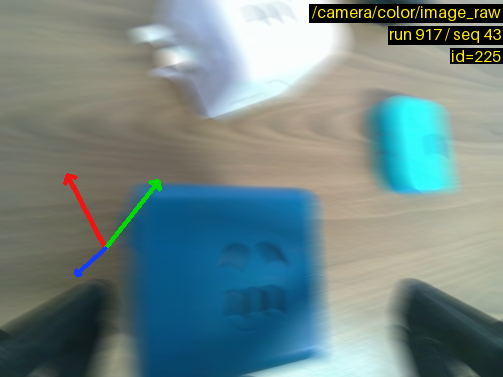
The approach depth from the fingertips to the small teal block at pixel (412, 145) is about 12.5 centimeters.
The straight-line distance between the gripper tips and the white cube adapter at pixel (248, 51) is 8.7 centimeters.
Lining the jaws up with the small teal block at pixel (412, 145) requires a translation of 10.6 centimeters right and 1.2 centimeters up.
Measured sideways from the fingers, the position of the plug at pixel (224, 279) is 0.8 centimeters left.
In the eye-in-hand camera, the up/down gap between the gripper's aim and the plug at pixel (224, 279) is 0.9 centimeters up.
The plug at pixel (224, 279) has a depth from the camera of 9.1 centimeters.
